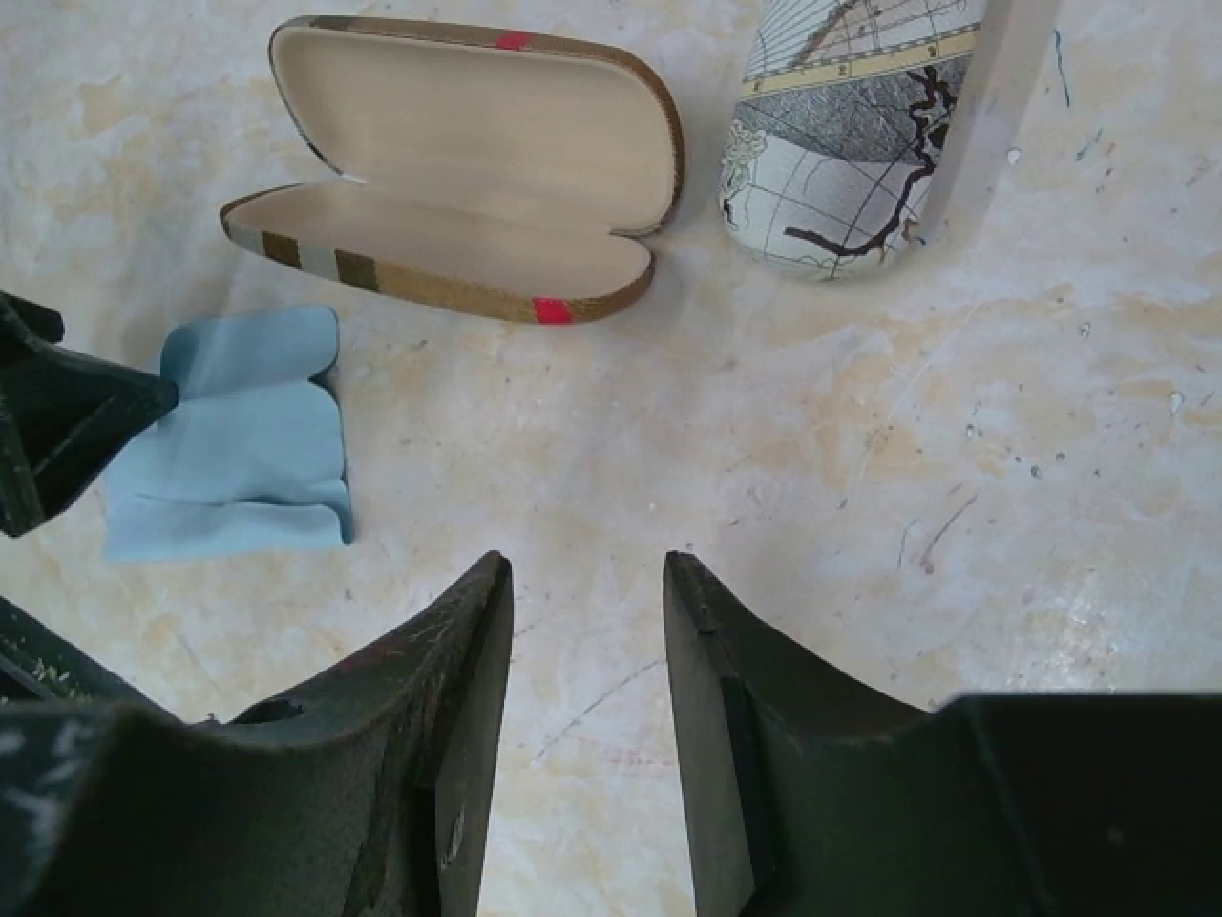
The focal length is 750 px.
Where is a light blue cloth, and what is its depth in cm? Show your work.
Location: (235, 472)
Edges: (212, 320), (230, 553)
Size in pixels = √((230 − 212)² + (553 − 320)²) = 234 px
Actual size ≈ 10.3 cm
Depth = focal length × actual size / size in pixels = 750 × 10.3 / 234 = 33.0 cm
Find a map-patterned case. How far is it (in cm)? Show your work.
Location: (854, 81)
Edges: (741, 94), (941, 152)
Size in pixels = √((941 − 741)² + (152 − 94)²) = 208 px
Actual size ≈ 5.8 cm
Depth = focal length × actual size / size in pixels = 750 × 5.8 / 208 = 20.9 cm
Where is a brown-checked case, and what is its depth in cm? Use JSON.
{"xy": [506, 161], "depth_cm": 27.7}
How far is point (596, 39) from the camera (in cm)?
27.1
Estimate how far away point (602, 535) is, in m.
0.258
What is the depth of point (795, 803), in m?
0.054
